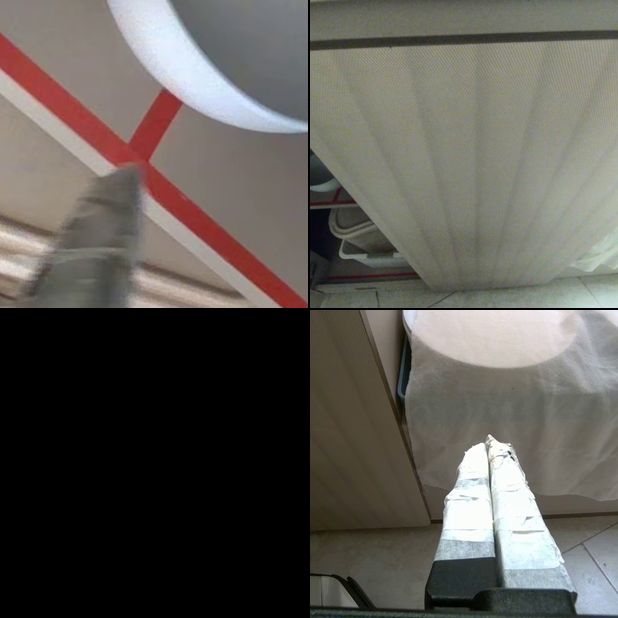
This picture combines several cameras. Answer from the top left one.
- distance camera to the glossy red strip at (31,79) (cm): 20.6
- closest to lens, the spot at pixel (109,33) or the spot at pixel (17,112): spot at pixel (109,33)
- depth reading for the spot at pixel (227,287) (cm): 34.5
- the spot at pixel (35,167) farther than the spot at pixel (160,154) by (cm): 7.7
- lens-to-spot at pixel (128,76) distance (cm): 22.1
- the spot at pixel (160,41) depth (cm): 16.9
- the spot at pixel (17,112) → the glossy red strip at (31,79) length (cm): 9.8
